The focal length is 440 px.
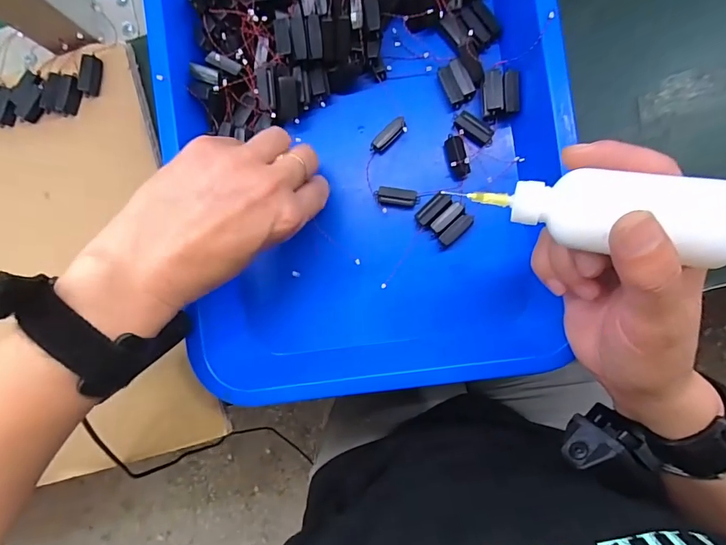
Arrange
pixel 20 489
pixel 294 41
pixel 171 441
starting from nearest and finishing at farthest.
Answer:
pixel 20 489 → pixel 294 41 → pixel 171 441

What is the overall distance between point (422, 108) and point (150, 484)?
3.727 feet

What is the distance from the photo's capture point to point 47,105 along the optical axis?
328 millimetres

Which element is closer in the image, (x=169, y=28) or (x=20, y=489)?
(x=20, y=489)

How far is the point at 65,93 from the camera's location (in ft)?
1.09

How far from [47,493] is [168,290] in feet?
4.00

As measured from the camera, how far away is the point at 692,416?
23.3 cm

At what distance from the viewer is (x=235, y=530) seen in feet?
3.46

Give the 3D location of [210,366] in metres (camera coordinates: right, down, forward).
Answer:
(-0.102, 0.063, 0.294)

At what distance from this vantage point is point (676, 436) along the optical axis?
242mm

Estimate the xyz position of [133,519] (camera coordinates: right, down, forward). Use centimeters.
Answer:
(-56.4, 60.8, 107.7)

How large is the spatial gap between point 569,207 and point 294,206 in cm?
14.2

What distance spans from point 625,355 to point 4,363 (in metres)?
0.28

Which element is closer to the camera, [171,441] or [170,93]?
[170,93]

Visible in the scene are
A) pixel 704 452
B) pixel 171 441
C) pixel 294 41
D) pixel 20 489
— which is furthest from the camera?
pixel 171 441

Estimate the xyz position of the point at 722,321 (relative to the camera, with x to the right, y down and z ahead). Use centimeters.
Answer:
(85.1, 11.6, 103.9)

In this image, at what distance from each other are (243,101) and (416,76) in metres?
0.13

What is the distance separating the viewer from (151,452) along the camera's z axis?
33.0 cm

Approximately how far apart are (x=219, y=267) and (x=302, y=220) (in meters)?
0.05

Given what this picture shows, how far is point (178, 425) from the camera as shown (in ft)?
1.08

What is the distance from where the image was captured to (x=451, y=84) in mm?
317

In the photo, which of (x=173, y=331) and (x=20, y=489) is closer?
(x=20, y=489)

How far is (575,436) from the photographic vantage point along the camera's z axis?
27.0 centimetres
